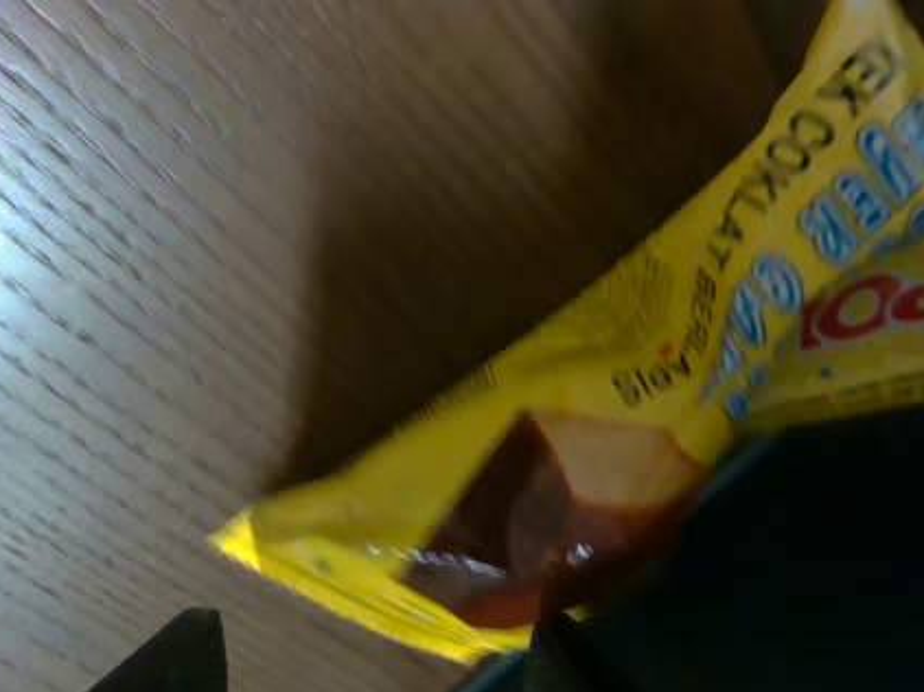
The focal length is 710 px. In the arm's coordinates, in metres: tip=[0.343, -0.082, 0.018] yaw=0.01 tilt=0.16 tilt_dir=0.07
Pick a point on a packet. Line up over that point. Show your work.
Packet: pixel (839, 292)
Spot straight below the gripper: (356, 609)
Gap right in the image ≈ 0.056 m
Gap up in the image ≈ 0.047 m
Image right, in the arm's axes = (cos(yaw), sin(yaw)) = (cos(0.01), sin(0.01)) = (1.000, 0.010)
Image up, in the arm's axes = (-sin(yaw), cos(yaw)) = (-0.010, 1.000)
Move = gap right * image right + gap up * image up = 0.056 * (1.000, 0.010) + 0.047 * (-0.010, 1.000) = (0.056, 0.048) m
Goal = tip + move = (0.343, -0.082) + (0.056, 0.048) = (0.399, -0.034) m
Length of the move = sqrt(0.056^2 + 0.048^2) = 0.074 m
Already lined up (within 0.02 m)? 0.074 >= 0.02, so no
